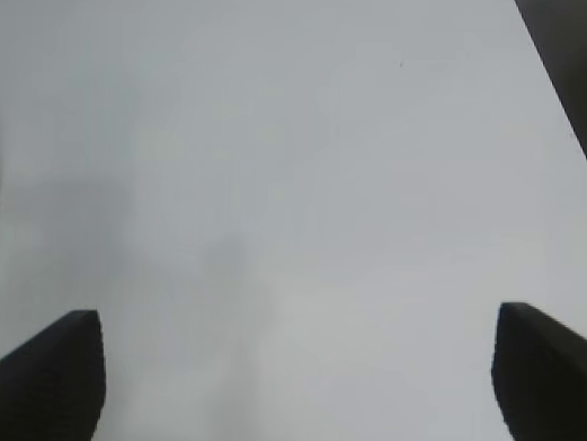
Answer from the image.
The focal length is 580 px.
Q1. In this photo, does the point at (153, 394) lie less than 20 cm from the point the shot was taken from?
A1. no

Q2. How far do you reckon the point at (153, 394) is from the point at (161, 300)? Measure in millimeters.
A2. 58 mm

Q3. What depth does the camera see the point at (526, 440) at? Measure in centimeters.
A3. Roughly 11.0 cm.

